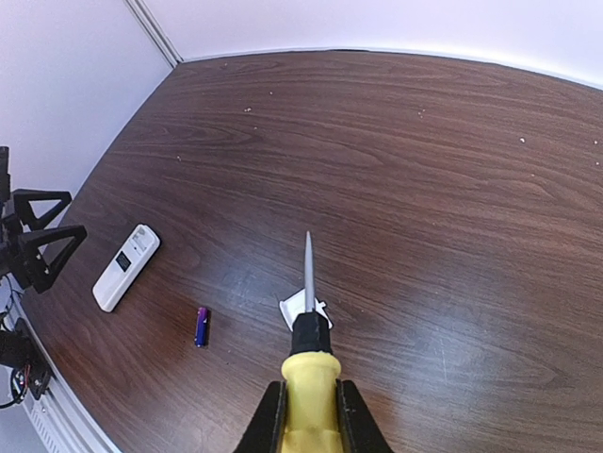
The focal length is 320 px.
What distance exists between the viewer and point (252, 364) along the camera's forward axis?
0.30 m

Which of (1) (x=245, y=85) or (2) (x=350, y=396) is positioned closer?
(2) (x=350, y=396)

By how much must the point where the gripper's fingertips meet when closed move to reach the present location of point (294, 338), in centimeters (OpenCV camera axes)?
(-0.5, -1.7, 0.8)

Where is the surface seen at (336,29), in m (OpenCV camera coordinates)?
(0.056, -0.355, 0.509)

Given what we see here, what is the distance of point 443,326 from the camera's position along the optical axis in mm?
260

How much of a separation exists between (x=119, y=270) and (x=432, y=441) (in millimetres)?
427

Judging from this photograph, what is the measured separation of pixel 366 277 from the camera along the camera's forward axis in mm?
306

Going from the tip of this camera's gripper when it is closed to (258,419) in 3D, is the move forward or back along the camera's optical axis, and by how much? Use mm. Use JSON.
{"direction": "back", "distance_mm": 24}

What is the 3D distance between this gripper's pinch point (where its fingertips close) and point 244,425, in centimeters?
23.1

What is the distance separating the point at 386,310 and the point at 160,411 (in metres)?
0.27

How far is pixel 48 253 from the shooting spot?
524mm

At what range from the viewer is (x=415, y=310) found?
275 mm

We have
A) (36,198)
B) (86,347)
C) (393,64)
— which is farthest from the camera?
(393,64)

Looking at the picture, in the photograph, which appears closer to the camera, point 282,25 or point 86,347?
point 86,347

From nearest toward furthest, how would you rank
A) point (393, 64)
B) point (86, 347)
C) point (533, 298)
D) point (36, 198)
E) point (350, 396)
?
point (350, 396) < point (533, 298) < point (36, 198) < point (86, 347) < point (393, 64)

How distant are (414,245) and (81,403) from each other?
485mm

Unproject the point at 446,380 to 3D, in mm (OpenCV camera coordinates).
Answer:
(121, 135, 236)

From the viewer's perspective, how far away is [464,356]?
0.24 metres

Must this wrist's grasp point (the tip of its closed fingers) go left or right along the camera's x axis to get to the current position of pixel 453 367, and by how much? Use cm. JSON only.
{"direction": "right", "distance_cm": 12.7}

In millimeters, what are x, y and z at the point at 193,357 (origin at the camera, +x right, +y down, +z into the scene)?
(-124, 146, 317)

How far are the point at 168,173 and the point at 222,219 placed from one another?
169 mm

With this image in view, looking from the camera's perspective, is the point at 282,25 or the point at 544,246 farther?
the point at 282,25

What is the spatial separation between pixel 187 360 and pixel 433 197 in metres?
0.32

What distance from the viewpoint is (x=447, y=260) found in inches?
11.35

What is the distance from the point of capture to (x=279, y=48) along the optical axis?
1.933 feet

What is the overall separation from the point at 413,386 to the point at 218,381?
0.632 ft

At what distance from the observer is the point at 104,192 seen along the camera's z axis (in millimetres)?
538
